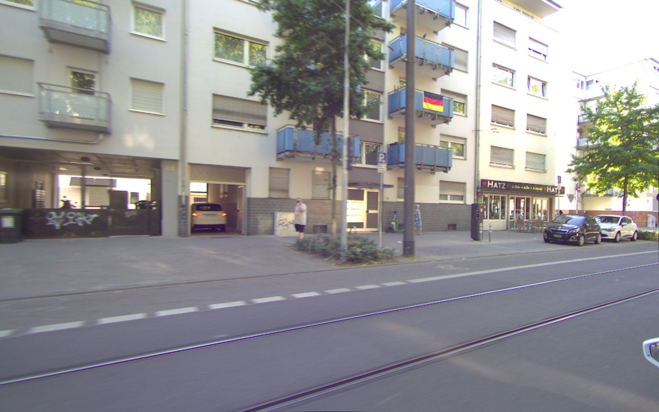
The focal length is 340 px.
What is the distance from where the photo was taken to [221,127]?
14445 millimetres

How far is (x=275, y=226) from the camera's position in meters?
15.4

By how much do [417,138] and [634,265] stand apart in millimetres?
12421

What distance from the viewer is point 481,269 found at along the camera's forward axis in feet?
28.6

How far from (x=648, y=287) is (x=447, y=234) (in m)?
11.2

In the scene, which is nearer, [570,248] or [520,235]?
[570,248]

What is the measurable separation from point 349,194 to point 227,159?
6.58 metres

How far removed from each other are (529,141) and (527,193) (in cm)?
383

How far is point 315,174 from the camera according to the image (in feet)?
55.3

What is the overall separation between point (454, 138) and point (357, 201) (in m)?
8.48

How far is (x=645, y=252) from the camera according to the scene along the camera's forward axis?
12.6 metres

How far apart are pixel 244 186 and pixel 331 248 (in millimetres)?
6646

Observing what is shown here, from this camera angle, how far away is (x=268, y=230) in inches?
612

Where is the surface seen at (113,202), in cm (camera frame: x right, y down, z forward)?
(-825, -22, 1277)

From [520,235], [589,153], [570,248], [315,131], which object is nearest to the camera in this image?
[315,131]

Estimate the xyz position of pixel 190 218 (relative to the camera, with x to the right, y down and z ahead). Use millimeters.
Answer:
(-6649, 448, 15838)

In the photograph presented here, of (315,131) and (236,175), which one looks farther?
(236,175)

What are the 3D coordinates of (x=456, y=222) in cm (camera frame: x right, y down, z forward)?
(809, 90, 2191)

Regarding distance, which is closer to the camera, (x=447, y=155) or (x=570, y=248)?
(x=570, y=248)

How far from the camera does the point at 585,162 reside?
2342 cm

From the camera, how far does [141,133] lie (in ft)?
42.0

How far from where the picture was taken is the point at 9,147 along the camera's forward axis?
11.9 m

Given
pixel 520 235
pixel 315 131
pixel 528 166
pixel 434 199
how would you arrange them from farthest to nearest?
1. pixel 528 166
2. pixel 434 199
3. pixel 520 235
4. pixel 315 131
